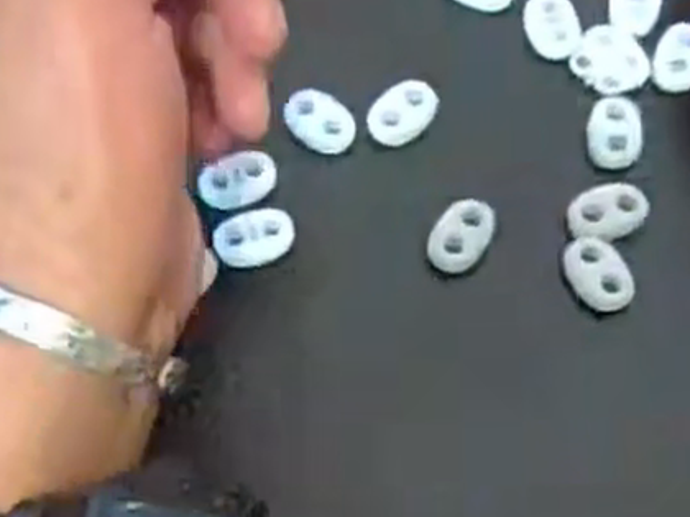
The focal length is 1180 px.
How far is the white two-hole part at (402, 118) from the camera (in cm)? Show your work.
Opposite edges: (429, 85), (374, 141)
Physical span ~ 2.3 cm
Span in the image = sqrt((429 - 374)**2 + (141 - 85)**2) = 78 px
Depth = focal length * physical span / span in the image = 1180 * 2.3 / 78 = 34.8 cm
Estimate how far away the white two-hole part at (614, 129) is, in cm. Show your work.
Opposite edges: (614, 96), (614, 171)
Physical span ~ 2.2 cm
Span in the image = 171 - 96 = 75 px
Depth = focal length * physical span / span in the image = 1180 * 2.2 / 75 = 34.6 cm
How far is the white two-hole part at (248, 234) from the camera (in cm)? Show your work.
Opposite edges: (211, 237), (295, 237)
Physical span ~ 2.3 cm
Span in the image = 295 - 211 = 84 px
Depth = focal length * physical span / span in the image = 1180 * 2.3 / 84 = 32.3 cm
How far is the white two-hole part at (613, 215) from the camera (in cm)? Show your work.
Opposite edges: (565, 212), (649, 212)
Physical span ~ 2.4 cm
Span in the image = 649 - 565 = 84 px
Depth = focal length * physical span / span in the image = 1180 * 2.4 / 84 = 33.7 cm
